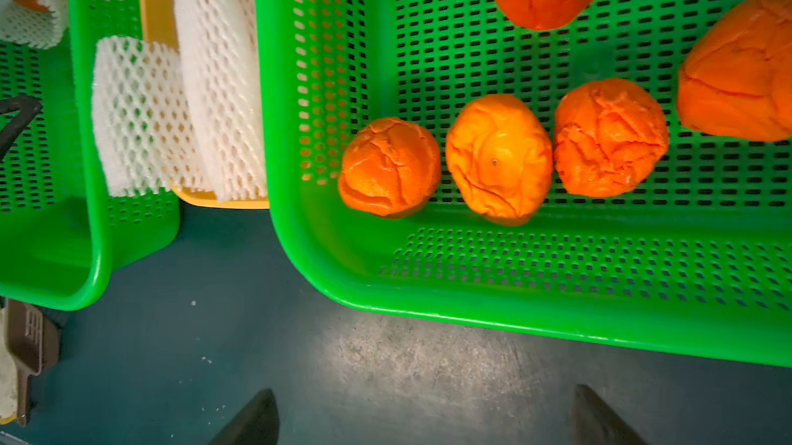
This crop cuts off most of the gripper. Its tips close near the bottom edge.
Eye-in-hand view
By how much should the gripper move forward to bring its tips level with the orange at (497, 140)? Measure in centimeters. 14.1 cm along the approach axis.
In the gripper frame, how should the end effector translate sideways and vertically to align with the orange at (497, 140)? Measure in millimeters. Shift 46 mm right and 30 mm up.
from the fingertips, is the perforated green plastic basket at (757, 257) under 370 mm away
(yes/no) Yes
